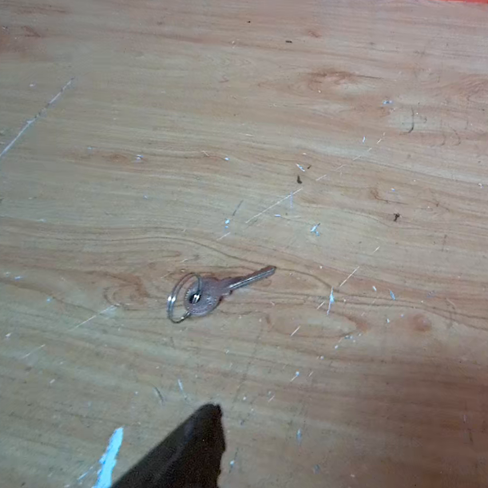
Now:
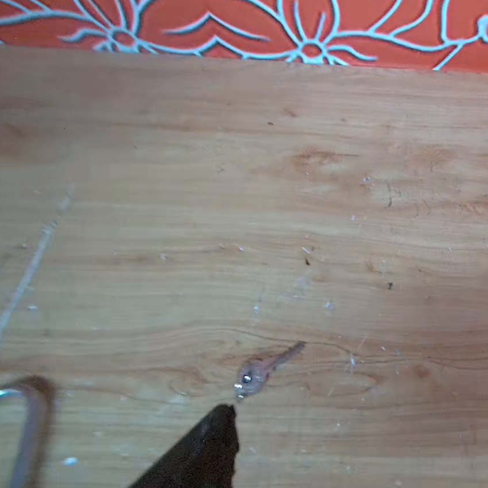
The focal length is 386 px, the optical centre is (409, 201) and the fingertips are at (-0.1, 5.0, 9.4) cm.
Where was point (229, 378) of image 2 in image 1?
[174, 295]
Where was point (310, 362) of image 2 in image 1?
[277, 292]
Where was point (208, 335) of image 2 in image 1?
[164, 244]
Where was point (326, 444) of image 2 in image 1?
[276, 396]
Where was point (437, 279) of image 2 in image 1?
[460, 217]
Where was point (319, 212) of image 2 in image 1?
[325, 130]
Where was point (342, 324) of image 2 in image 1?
[328, 253]
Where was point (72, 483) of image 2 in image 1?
out of view
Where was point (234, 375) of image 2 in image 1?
[181, 292]
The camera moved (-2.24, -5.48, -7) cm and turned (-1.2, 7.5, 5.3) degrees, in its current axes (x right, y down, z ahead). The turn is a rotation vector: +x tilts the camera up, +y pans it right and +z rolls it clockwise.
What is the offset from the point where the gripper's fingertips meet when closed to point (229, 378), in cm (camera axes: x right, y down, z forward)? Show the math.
In image 1: (174, 295)
Lens distortion: small
With the camera's turn undone = (174, 295) rotated by (1.2, -7.5, -5.3) degrees = (111, 321)
Disparity in x = 111 − 229 = -118 px
Pixels from centre = 111 − 409 = -298 px
Depth = (focal length × move right − pixels from centre × move ahead) / disparity = (386 × (-2.24) − (-298) × (-7)) / (-118) = (-864.64 − 2086) / (-118) = -2950.64 / (-118) = 25.0 cm
Right of the camera ≈ -11.7 cm
Down from the camera ≈ 10.8 cm
From the fingertips = (right, down, depth) − fingertips = (-11.7, 10.8, 25.0) − (-0.1, 5.0, 9.4) = (-11.6, 5.8, 15.6) cm
Would closing now pinch that exact spot? no
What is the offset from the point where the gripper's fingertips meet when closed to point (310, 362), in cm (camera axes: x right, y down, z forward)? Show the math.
In image 1: (277, 292)
Lens distortion: small
With the camera's turn undone = (277, 292) rotated by (1.2, -7.5, -5.3) degrees = (228, 303)
Disparity in x = 228 − 310 = -82 px
Pixels from centre = 228 − 409 = -181 px
Depth = (focal length × move right − pixels from centre × move ahead) / disparity = (386 × (-2.24) − (-181) × (-7)) / (-82) = (-864.64 − 1267) / (-82) = -2131.64 / (-82) = 26.0 cm
Right of the camera ≈ -6.7 cm
Down from the camera ≈ 10.3 cm
From the fingertips = (right, down, depth) − fingertips = (-6.7, 10.3, 26.0) − (-0.1, 5.0, 9.4) = (-6.6, 5.3, 16.6) cm
Would closing now pinch that exact spot? no
